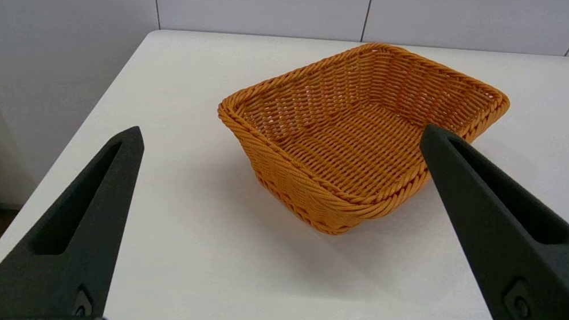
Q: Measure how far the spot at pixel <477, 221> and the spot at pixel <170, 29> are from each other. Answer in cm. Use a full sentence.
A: As the crow flies, the spot at pixel <477, 221> to the spot at pixel <170, 29> is 68.7 cm.
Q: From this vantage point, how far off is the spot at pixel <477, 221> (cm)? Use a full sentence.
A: The z-distance from the camera to the spot at pixel <477, 221> is 9.5 cm.
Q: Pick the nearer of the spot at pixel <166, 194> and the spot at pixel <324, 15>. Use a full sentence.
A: Of the spot at pixel <166, 194> and the spot at pixel <324, 15>, the shallower in depth is the spot at pixel <166, 194>.
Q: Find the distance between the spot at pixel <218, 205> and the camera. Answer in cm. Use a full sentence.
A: The spot at pixel <218, 205> is at a depth of 37.0 cm.
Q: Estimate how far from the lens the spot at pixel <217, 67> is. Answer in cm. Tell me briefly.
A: The depth of the spot at pixel <217, 67> is 57.6 cm.
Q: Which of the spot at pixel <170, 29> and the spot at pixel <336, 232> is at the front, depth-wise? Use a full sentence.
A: Between the spot at pixel <170, 29> and the spot at pixel <336, 232>, the lens is nearest to the spot at pixel <336, 232>.
